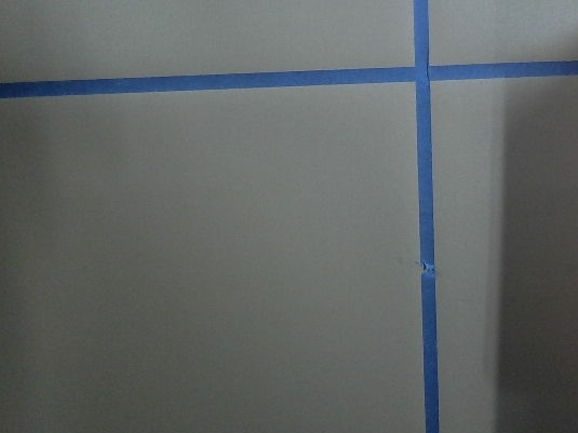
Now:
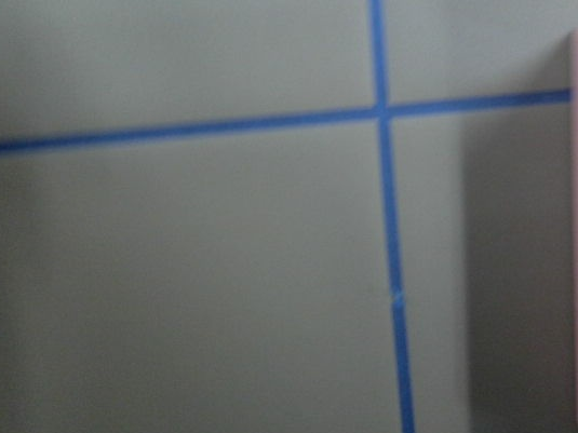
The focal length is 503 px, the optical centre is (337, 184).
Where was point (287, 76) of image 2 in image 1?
[324, 29]
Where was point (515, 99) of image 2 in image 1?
[566, 66]
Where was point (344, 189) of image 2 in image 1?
[378, 153]
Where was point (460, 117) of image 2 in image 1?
[506, 82]
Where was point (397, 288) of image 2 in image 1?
[428, 260]
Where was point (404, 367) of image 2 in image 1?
[431, 343]
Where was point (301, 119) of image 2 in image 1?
[337, 76]
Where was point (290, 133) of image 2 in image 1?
[324, 90]
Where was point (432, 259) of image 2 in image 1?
[467, 232]
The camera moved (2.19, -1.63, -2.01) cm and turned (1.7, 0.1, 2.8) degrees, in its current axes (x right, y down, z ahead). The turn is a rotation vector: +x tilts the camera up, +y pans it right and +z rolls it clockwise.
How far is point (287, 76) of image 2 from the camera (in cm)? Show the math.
In image 1: (324, 29)
Lens distortion: small
Corrected for the turn = (324, 29) rotated by (-1.7, -0.1, -2.8) degrees = (316, 46)
Parallax in y = 46 - 76 = -30 px
Pixels from centre = 46 - 184 = -138 px
Depth = (focal length × move down - pixels from centre × move ahead) / parallax = (503 × (-1.63) - (-138) × (-2.01)) / (-30) = (-819.89 - 277.38) / (-30) = -1097.27 / (-30) = 36.6 cm
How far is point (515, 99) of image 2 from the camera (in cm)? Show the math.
In image 1: (566, 66)
Lens distortion: small
Corrected for the turn = (566, 66) rotated by (-1.7, -0.1, -2.8) degrees = (558, 71)
Parallax in x = 558 - 515 = 43 px
Pixels from centre = 558 - 337 = 221 px
Depth = (focal length × move right - pixels from centre × move ahead) / parallax = (503 × 2.19 - 221 × (-2.01)) / 43 = (1101.57 - (-444.21)) / 43 = 1545.78 / 43 = 35.9 cm
